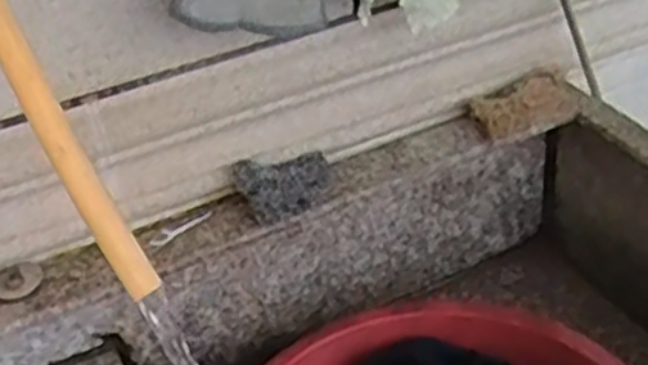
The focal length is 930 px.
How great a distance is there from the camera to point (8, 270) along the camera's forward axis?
0.824 m

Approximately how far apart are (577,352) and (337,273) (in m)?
0.273

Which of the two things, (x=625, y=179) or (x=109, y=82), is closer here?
(x=109, y=82)

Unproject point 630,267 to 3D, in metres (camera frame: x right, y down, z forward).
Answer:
(0.315, 0.088, 0.971)

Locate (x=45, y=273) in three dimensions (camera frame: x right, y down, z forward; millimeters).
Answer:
(-251, 82, 830)

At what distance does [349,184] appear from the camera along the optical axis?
89.4cm

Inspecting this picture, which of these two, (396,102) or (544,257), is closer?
(396,102)

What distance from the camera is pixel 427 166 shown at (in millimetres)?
914

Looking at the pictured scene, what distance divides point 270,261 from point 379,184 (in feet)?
0.464

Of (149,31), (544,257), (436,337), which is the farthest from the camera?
(544,257)

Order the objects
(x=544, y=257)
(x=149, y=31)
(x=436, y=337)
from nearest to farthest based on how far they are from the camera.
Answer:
(x=149, y=31) < (x=436, y=337) < (x=544, y=257)

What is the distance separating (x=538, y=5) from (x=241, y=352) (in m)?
0.466

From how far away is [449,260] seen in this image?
106.5 cm

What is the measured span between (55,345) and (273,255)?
22.9cm

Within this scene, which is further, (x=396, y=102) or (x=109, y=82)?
(x=396, y=102)

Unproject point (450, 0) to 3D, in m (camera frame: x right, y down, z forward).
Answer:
(0.111, -0.159, 0.820)

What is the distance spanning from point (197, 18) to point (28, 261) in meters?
0.286

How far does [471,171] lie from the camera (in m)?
0.998

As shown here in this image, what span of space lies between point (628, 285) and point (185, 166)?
18.73 inches

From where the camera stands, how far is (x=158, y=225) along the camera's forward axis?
34.60 inches

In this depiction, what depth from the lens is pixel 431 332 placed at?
2.874 ft

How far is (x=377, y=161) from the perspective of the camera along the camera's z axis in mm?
924

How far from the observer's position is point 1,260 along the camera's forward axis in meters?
0.821
